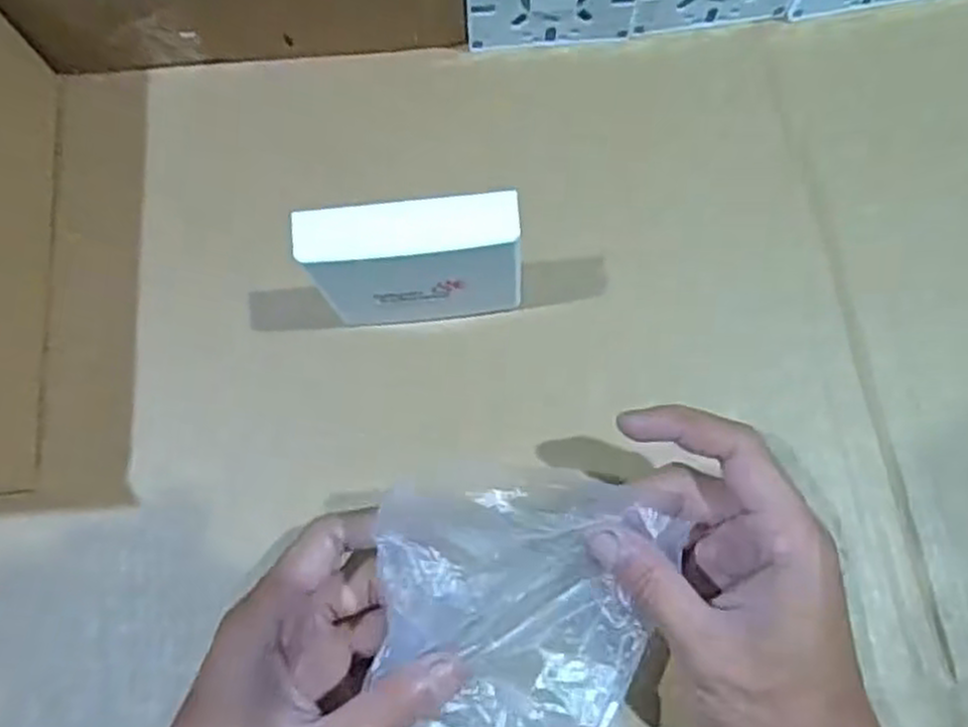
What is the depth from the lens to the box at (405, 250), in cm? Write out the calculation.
Edges: (293, 257), (520, 234)
True span across the view ≈ 9.8 cm
Span in pixels = sqrt((520 - 293)^2 + (257 - 234)^2) = 228 px
Focal length ≈ 770 px
Distance = focal length * true span / span in pixels = 770 * 9.8 / 228 = 33.1 cm
